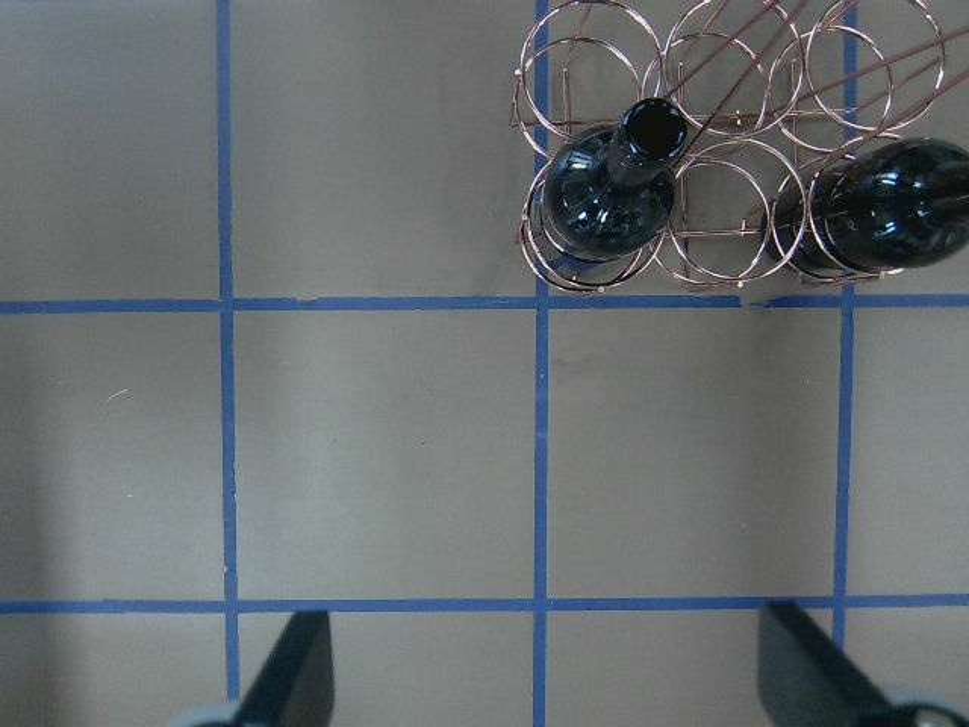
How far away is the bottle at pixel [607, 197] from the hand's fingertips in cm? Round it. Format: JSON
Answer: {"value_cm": 25}
